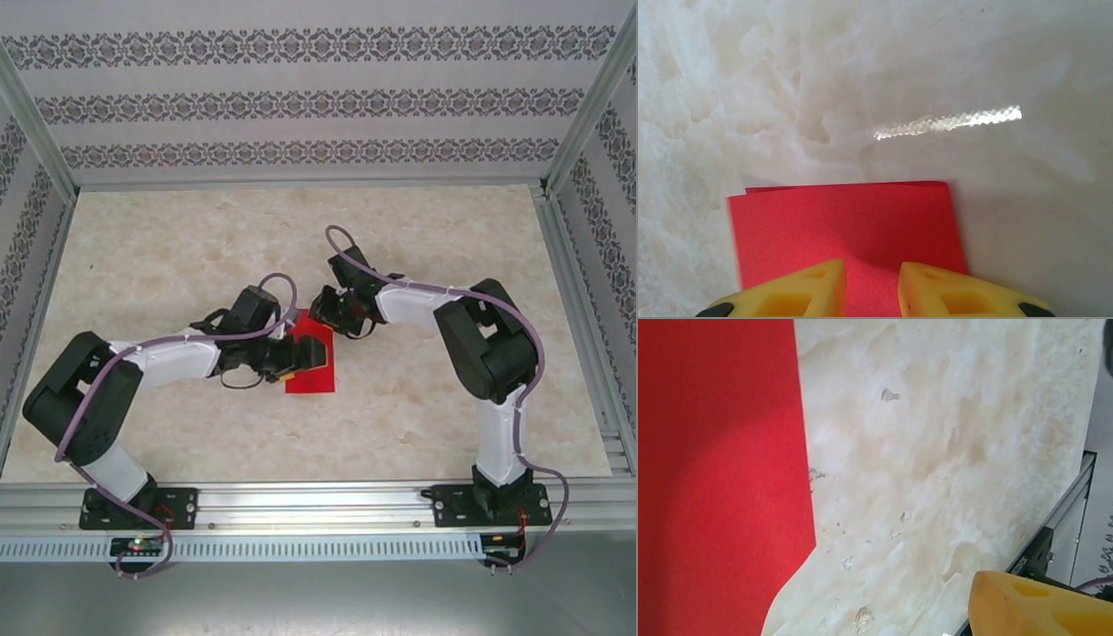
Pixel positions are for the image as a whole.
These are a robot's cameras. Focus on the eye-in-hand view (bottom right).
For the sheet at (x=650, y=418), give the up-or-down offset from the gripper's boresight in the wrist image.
Roughly 3.3 cm up.
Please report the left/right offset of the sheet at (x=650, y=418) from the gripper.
My estimate is 4.6 cm left.
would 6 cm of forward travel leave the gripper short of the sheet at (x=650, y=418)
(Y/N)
N
